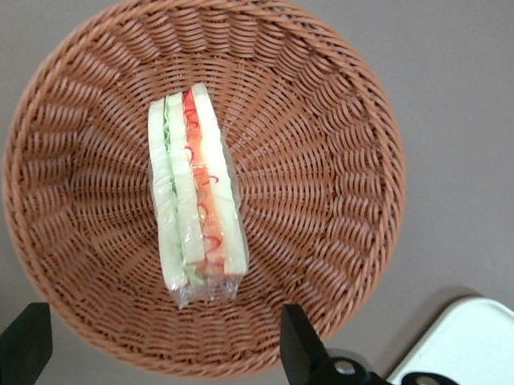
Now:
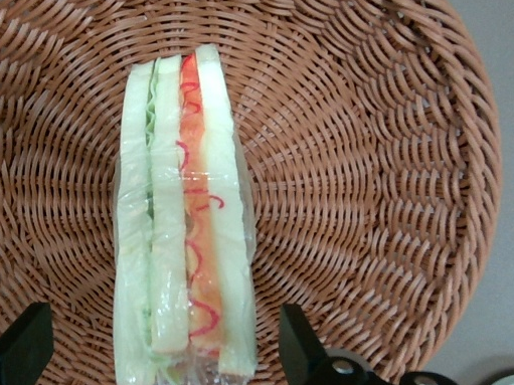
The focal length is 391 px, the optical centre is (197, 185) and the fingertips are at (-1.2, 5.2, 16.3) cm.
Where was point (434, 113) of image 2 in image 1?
[353, 110]
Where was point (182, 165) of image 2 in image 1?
[190, 160]
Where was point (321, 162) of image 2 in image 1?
[287, 153]
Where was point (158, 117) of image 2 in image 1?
[172, 133]
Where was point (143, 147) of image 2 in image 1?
[164, 152]
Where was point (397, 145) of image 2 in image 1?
[338, 135]
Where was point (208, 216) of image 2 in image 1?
[209, 187]
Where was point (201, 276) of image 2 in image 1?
[208, 221]
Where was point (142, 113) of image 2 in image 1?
[161, 132]
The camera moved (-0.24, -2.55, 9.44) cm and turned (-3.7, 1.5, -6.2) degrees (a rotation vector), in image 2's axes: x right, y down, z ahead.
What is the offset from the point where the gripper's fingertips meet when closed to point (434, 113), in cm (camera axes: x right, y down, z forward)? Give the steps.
Match in image 1: (353, 110)
Lens distortion: small
Corrected for the turn = (353, 110) rotated by (3.7, -1.5, 6.2) degrees = (352, 101)
Parallax in x = 352 − 434 = -82 px
Pixels from centre = 352 − 197 = 155 px
Depth = (focal length × move right − pixels from centre × move ahead) ÷ parallax = (391 × (-0.24) − 155 × 9.44) ÷ (-82) = (-93.84 − 1463.2) ÷ (-82) = -1557.04 ÷ (-82) = 19.0 cm
Right of the camera = (x − centre x) × depth ÷ focal length = (434 − 197) × 19.0 ÷ 391 = 11.5 cm
Down from the camera = (y − centre y) × depth ÷ focal length = (113 − 185) × 19.0 ÷ 391 = -3.5 cm
From the fingertips = (right, down, depth) − fingertips = (11.5, -3.5, 19.0) − (-1.2, 5.2, 16.3) = (12.7, -8.7, 2.7) cm
Between the fingers? no
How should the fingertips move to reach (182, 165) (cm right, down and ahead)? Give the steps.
Match in image 1: (190, 160)
Lens distortion: small
Corrected for the turn = (190, 160) rotated by (3.7, -1.5, 6.2) degrees = (184, 133)
Parallax in y = 133 − 165 = -32 px
Pixels from centre = 133 − 185 = -52 px
Depth = (focal length × move down − pixels from centre × move ahead) ÷ parallax = (391 × (-2.55) − (-52) × 9.44) ÷ (-32) = (-997.05 − (-490.88)) ÷ (-32) = -506.17 ÷ (-32) = 15.8 cm
Right of the camera = (x − centre x) × depth ÷ focal length = (182 − 197) × 15.8 ÷ 391 = -0.6 cm
Down from the camera = (y − centre y) × depth ÷ focal length = (165 − 185) × 15.8 ÷ 391 = -0.8 cm
From the fingertips = (right, down, depth) − fingertips = (-0.6, -0.8, 15.8) − (-1.2, 5.2, 16.3) = (0.6, -6.0, -0.5) cm
Between the fingers? no
